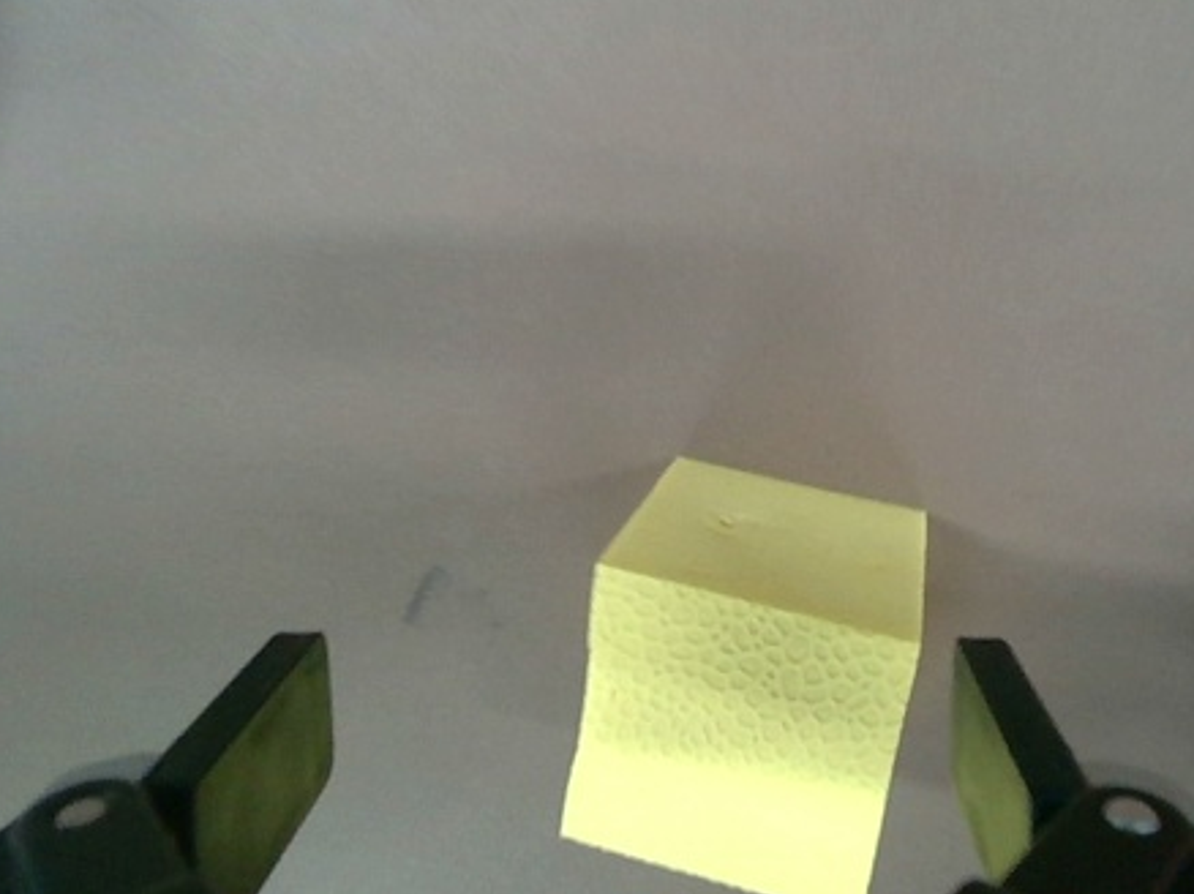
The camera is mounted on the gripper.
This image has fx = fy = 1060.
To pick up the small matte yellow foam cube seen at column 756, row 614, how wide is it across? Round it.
6 centimetres.
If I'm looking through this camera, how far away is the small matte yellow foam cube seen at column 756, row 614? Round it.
18 centimetres.
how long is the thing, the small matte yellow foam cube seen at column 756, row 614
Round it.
8 centimetres.
